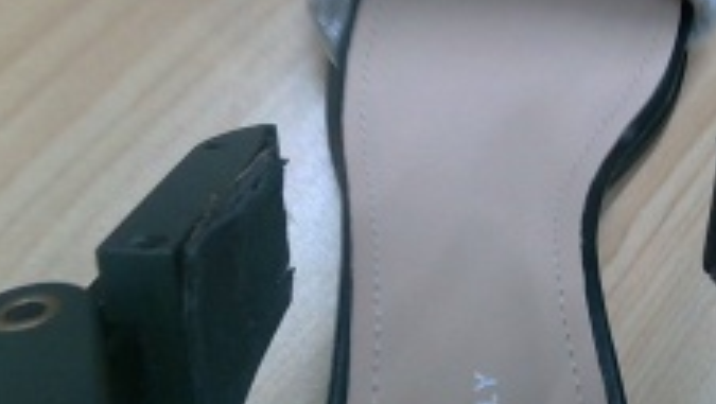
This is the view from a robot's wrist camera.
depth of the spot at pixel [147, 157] 171mm
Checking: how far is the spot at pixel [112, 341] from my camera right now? 78mm
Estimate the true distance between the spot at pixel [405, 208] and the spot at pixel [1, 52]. 112mm
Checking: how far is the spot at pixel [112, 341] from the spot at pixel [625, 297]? 118mm
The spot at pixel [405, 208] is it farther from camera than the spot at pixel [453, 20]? No
